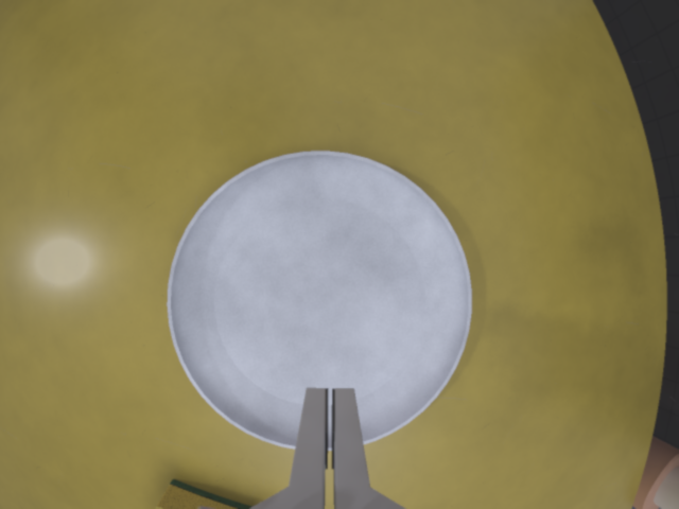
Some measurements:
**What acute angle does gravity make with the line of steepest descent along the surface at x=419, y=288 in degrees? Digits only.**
89

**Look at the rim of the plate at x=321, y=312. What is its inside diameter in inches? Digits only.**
6.3

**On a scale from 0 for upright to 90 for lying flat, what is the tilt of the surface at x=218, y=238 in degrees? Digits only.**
66

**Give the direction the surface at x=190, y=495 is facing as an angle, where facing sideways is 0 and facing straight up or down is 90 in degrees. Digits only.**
3

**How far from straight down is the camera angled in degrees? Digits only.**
5

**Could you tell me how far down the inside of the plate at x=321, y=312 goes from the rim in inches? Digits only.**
0.6

